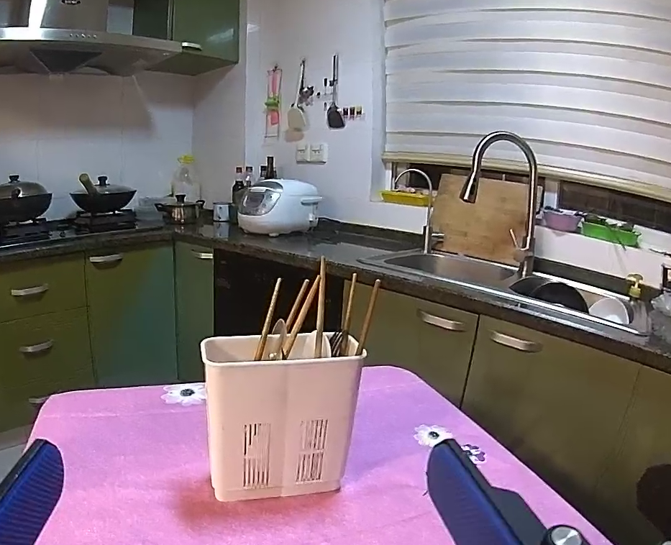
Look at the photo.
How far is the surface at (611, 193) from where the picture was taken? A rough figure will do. around 1.3 m
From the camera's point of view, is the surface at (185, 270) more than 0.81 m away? yes
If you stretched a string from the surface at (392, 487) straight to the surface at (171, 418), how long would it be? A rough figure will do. around 0.3 m
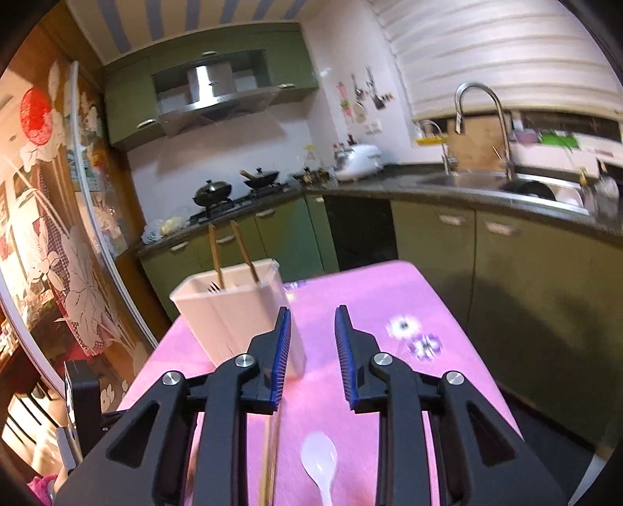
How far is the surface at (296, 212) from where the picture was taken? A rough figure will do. around 1.7 m
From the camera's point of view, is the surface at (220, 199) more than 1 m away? yes
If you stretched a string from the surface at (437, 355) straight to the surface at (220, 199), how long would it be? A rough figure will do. around 1.7 m
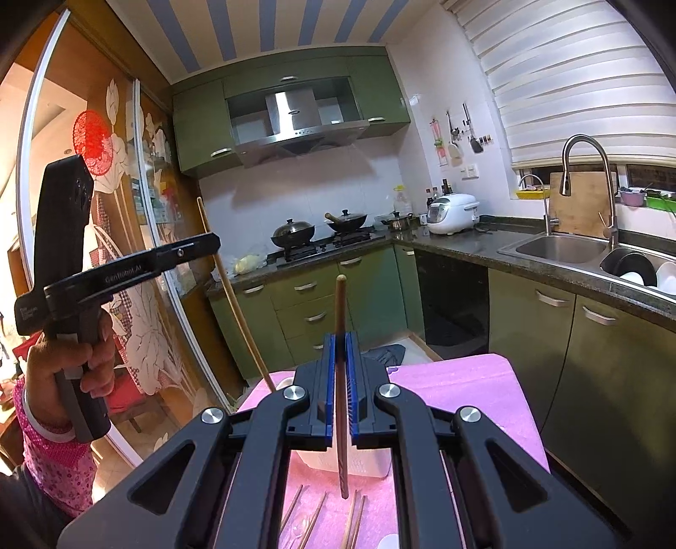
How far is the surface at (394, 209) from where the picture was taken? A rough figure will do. around 2.2 m
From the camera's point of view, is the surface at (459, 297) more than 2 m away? no
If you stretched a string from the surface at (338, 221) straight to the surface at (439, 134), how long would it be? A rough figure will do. around 1.0 m
